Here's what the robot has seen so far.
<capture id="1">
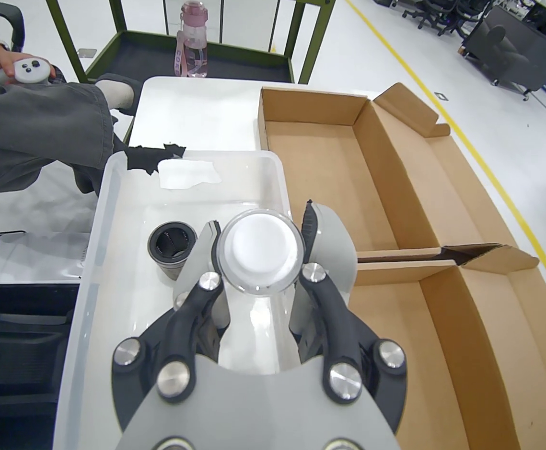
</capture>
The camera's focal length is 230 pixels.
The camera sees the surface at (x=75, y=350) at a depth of 163 mm.
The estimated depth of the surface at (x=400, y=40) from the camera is 2459 mm.
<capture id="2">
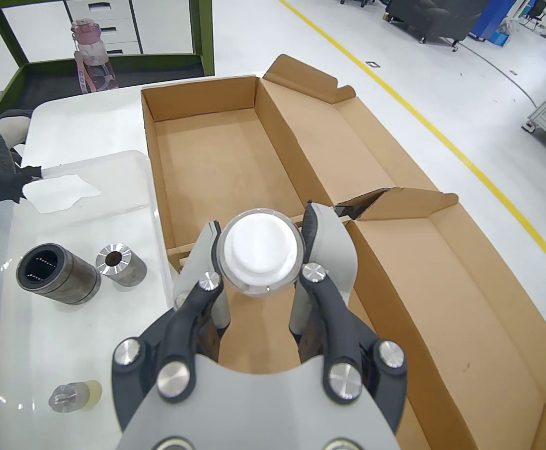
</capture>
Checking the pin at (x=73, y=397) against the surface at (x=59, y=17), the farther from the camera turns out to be the surface at (x=59, y=17).
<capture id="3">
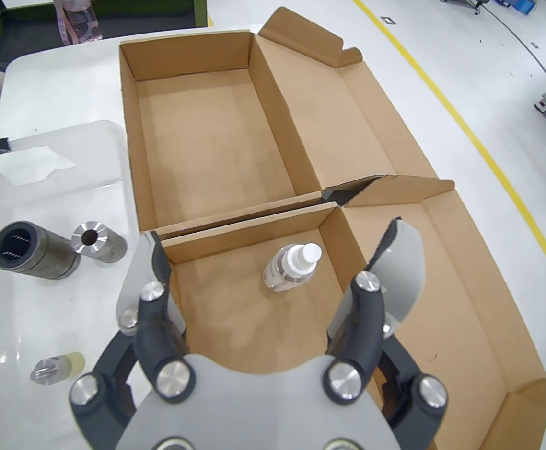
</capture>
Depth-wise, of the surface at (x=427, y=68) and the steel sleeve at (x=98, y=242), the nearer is the steel sleeve at (x=98, y=242).
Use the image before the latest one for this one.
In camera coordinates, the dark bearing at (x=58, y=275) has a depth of 217 mm.
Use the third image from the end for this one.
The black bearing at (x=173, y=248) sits 289 mm from the camera.
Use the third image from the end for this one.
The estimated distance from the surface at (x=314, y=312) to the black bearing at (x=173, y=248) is 251 mm.
